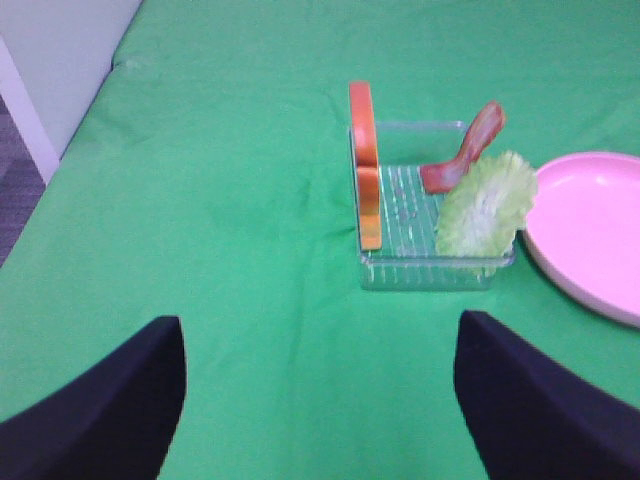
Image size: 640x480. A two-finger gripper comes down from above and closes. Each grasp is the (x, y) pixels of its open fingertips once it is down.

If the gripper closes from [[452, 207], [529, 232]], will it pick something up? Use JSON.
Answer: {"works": true}

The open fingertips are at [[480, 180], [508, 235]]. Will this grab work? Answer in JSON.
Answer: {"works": false, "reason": "finger_hits_object"}

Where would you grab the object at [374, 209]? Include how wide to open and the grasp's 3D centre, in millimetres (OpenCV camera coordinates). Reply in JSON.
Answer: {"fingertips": [[325, 160], [398, 156]], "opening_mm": 64, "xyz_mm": [39, -52, 431]}

